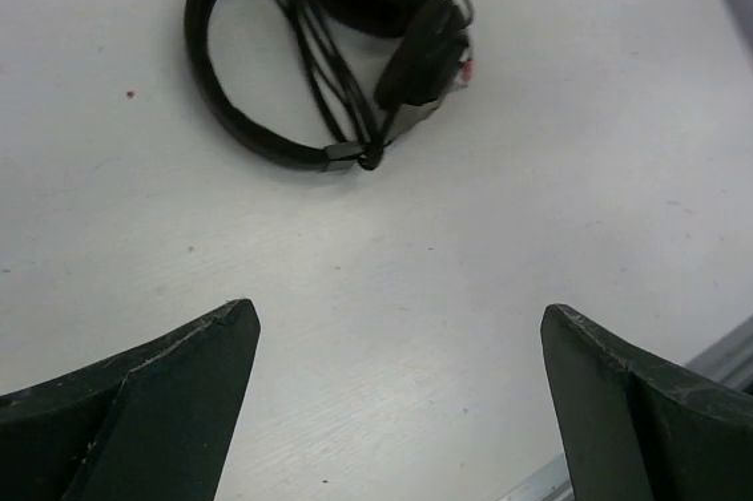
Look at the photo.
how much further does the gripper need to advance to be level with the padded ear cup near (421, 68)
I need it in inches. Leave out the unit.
9.2
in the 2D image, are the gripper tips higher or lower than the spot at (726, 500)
Higher.
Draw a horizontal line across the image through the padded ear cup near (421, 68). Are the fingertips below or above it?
Below.
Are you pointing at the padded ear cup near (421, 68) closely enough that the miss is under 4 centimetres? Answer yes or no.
No.
